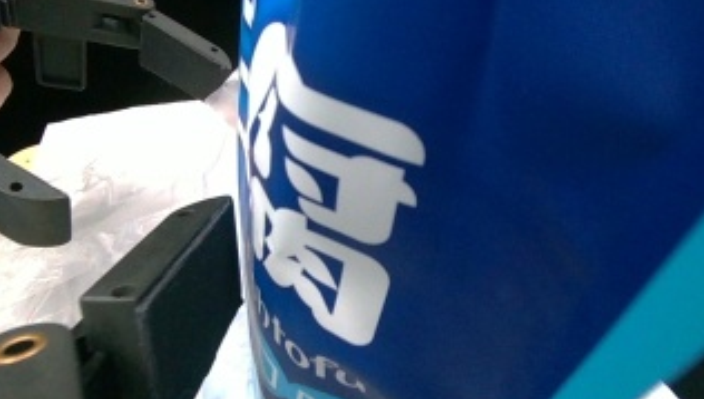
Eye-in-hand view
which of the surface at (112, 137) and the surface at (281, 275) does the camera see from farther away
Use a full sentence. Comparing the surface at (112, 137) with the surface at (281, 275), the object at greater depth is the surface at (112, 137).
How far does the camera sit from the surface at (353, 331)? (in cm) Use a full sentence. From the look of it, the surface at (353, 331) is 6.1cm from the camera.
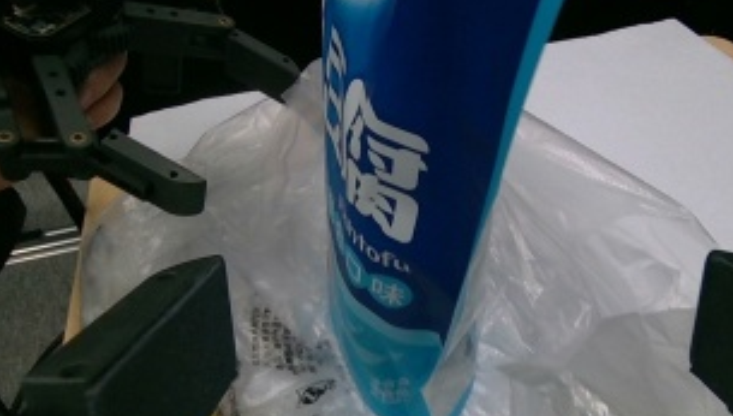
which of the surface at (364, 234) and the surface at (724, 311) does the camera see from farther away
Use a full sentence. Comparing the surface at (364, 234) with the surface at (724, 311), the object at greater depth is the surface at (364, 234).
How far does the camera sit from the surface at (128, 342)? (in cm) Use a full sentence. From the look of it, the surface at (128, 342) is 6.7cm from the camera.
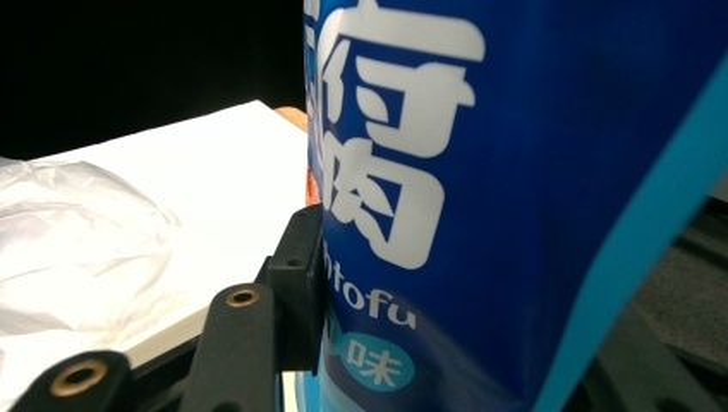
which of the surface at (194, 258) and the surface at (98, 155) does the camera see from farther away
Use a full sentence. Comparing the surface at (194, 258) with the surface at (98, 155), the object at greater depth is the surface at (98, 155).
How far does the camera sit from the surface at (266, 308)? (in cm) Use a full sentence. From the look of it, the surface at (266, 308) is 6.8cm from the camera.
